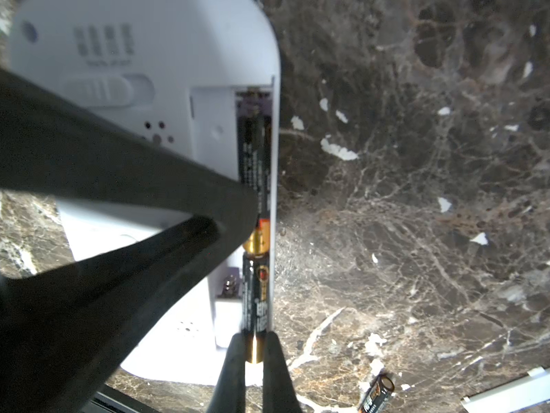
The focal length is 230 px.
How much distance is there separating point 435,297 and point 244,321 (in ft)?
0.379

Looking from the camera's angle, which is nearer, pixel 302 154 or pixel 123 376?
pixel 302 154

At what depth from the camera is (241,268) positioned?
92 millimetres

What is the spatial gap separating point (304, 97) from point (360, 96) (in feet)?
0.077

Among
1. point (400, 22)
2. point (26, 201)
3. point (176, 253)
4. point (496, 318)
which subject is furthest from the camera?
point (496, 318)

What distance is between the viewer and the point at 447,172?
0.116 m

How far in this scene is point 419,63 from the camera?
0.100 metres

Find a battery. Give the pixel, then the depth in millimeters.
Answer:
(257, 296), 86 millimeters

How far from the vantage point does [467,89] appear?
0.342ft

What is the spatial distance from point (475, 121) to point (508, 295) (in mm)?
96

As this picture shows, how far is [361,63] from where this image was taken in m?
0.100

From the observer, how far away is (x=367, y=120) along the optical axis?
0.108m

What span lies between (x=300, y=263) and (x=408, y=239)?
0.186 ft

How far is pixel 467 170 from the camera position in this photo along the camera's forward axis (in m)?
0.116

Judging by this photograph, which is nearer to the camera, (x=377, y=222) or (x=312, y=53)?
(x=312, y=53)

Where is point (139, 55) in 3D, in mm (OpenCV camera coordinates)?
(-35, -36, 57)

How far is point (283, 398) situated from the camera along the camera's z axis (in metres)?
0.062

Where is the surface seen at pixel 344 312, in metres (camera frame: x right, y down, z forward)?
(0.042, 0.061, 0.146)
